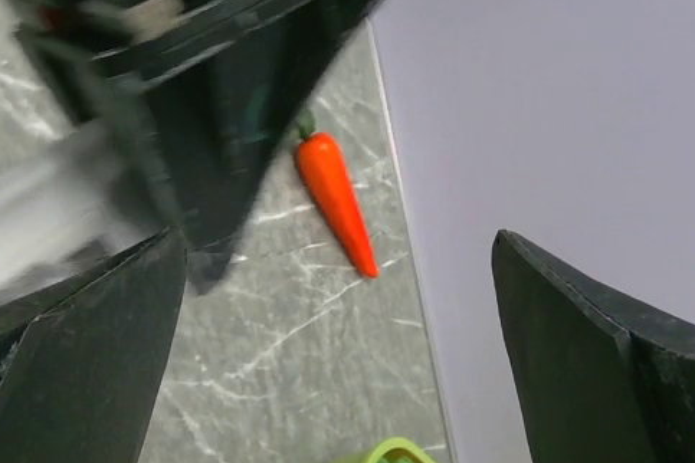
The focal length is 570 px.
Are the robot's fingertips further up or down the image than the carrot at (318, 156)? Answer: Down.
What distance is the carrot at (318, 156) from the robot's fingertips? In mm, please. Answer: 421 millimeters.
